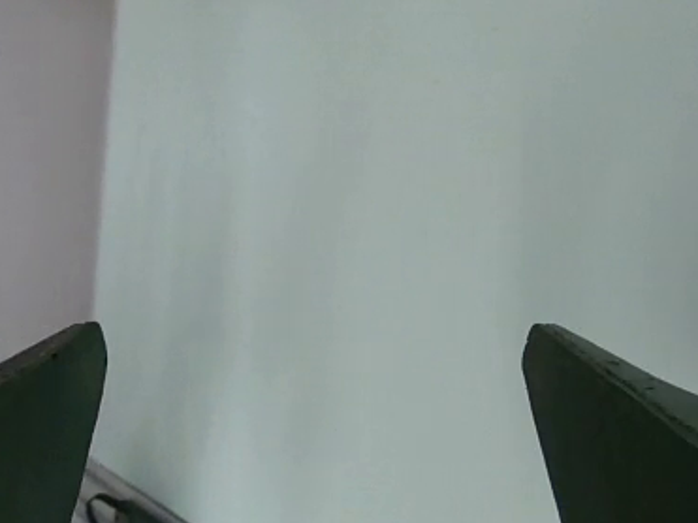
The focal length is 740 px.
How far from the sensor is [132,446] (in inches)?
24.83

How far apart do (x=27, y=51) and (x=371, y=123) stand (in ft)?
1.789

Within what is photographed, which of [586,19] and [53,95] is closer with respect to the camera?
[586,19]

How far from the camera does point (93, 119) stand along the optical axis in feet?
2.697

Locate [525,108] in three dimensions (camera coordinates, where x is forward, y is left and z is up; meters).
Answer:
(0.315, -0.075, 0.065)

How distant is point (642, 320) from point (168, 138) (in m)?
0.456

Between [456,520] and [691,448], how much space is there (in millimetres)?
260

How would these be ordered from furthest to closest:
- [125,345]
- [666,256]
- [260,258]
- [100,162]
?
1. [100,162]
2. [125,345]
3. [260,258]
4. [666,256]

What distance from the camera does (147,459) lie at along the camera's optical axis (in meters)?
0.602

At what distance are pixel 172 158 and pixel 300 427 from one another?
0.282 metres

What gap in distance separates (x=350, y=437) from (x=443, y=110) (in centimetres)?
17.6

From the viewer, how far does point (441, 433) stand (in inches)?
13.39

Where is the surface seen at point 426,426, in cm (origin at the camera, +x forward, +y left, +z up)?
(34.9, -3.6, -7.7)

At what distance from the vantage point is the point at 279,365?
1.487 feet

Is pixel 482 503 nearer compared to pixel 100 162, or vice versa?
pixel 482 503

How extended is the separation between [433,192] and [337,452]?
151 mm

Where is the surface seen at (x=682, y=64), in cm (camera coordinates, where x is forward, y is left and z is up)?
(26.2, -11.7, 6.9)

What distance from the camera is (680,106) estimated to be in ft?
0.857

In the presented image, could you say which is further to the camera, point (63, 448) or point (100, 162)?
point (100, 162)

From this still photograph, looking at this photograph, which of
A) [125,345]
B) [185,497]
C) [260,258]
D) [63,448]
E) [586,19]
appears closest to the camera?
[63,448]

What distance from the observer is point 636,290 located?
26.9 centimetres

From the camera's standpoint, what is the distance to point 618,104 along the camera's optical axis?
0.920ft

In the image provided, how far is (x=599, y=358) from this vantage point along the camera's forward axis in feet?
0.397
